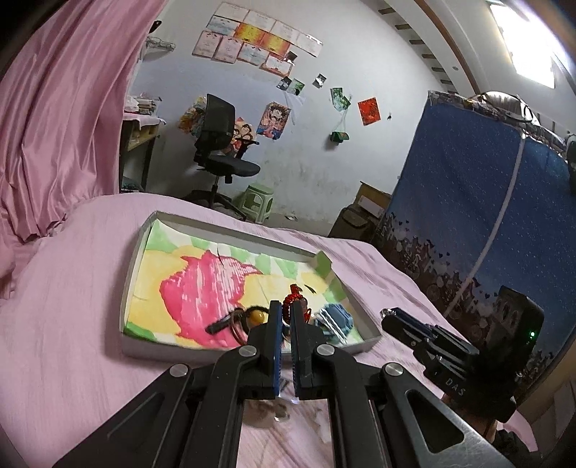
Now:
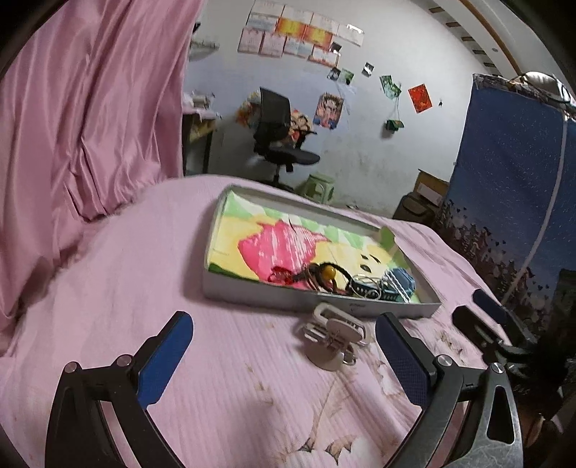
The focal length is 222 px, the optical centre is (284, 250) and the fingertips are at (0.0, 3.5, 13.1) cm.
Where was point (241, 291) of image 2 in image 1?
[159, 352]
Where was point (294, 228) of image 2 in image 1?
[222, 260]
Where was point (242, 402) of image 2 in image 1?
out of view
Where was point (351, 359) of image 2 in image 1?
[284, 414]
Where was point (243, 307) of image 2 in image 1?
[165, 365]
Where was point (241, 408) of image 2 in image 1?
out of view
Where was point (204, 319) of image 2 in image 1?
[126, 382]
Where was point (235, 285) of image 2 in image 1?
[152, 347]
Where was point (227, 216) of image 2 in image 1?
[150, 251]
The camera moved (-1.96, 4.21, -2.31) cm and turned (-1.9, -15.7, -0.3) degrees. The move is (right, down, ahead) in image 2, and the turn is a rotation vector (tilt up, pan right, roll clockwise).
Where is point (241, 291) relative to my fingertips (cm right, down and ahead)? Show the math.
In image 1: (159, 352)
Lens distortion: too large to triangulate
Depth ≈ 19.9 cm
Right of the camera = (x − centre x) × depth ÷ focal length = (241 − 284) × 19.9 ÷ 222 = -3.9 cm
Down from the camera = (y − centre y) × depth ÷ focal length = (291 − 250) × 19.9 ÷ 222 = 3.7 cm
Offset = (right, down, depth) − fingertips = (-3.9, 3.7, 19.9) − (0.0, 3.5, 13.1) = (-3.9, 0.2, 6.8) cm
Is that point where the fingertips would close? no
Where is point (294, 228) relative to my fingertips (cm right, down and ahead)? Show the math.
In image 1: (222, 260)
Lens distortion: small
Without the rotation = (222, 260) rotated by (1.9, 15.7, 0.3) degrees = (284, 252)
Shift in y = 252 − 228 = 24 px
Pixels from centre = 252 − 250 = 2 px
Depth = (focal length × move down − pixels from centre × move ahead) ÷ shift = (222 × 4.21 − 2 × (-2.31)) ÷ 24 = (934.62 − (-4.62)) ÷ 24 = 939.24 ÷ 24 = 39.1 cm
Right of the camera = (x − centre x) × depth ÷ focal length = (294 − 284) × 39.1 ÷ 222 = 1.8 cm
Down from the camera = (y − centre y) × depth ÷ focal length = (228 − 250) × 39.1 ÷ 222 = -3.9 cm
Offset = (right, down, depth) − fingertips = (1.8, -3.9, 39.1) − (0.0, 3.5, 13.1) = (1.8, -7.4, 26.0) cm
Is that point where the fingertips would close? no
